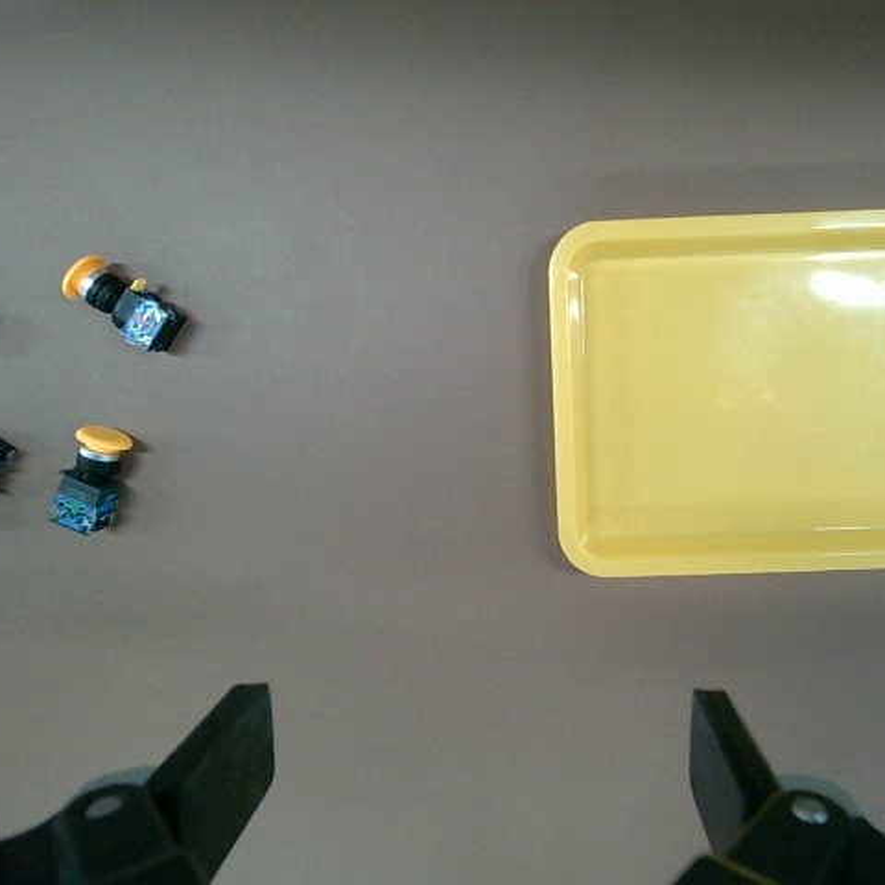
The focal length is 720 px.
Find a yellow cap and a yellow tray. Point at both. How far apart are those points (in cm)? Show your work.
Yellow cap: at (102, 441), depth ≈ 54.4 cm
Yellow tray: at (778, 386), depth ≈ 55.3 cm
Offset in the image plane ≈ 52.4 cm
Depth offset = 55.3 - 54.4 = 0.9 cm
Distance = √(offset in the image plane² + depth offset²) = √(52.4² + 0.9²) = 52.4 cm
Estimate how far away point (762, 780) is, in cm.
11.5
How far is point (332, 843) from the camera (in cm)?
60.4
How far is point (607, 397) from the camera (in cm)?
55.7
